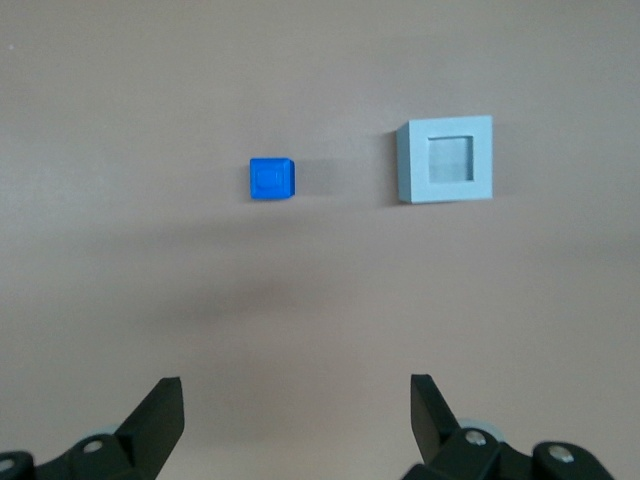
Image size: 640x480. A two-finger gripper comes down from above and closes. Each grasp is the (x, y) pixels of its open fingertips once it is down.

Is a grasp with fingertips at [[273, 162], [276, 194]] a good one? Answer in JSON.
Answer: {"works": false, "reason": "too_narrow"}

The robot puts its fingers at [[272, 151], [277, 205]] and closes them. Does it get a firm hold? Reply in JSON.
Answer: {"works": true}

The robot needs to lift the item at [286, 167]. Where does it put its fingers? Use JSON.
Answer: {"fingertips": [[244, 178], [300, 178]]}

